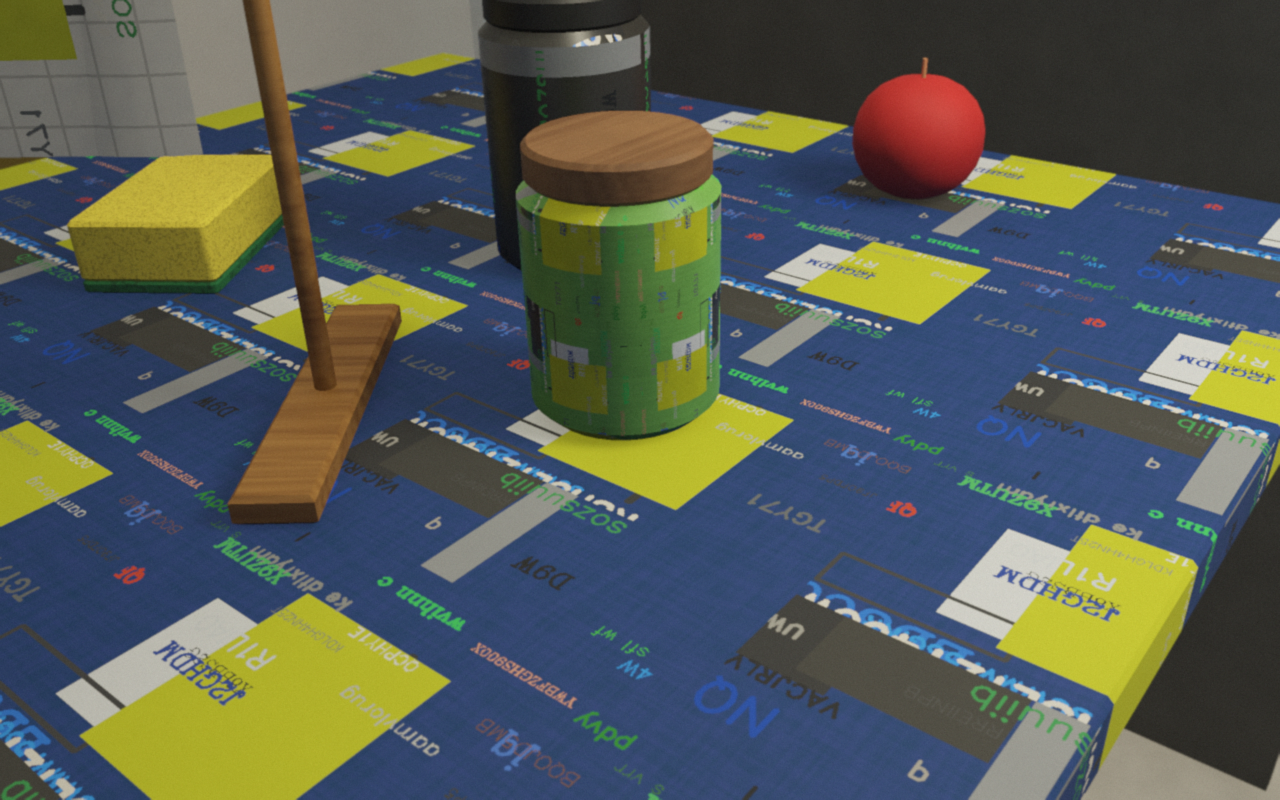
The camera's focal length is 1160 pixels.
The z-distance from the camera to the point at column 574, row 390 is 43.3 cm.
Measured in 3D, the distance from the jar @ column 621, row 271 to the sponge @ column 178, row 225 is 26.9 cm.
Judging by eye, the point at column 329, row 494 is 41.4 cm from the camera.
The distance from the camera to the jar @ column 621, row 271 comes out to 40.4 cm.
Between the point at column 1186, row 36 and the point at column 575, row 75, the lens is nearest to the point at column 575, row 75.
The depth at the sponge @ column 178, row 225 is 56.0 cm.
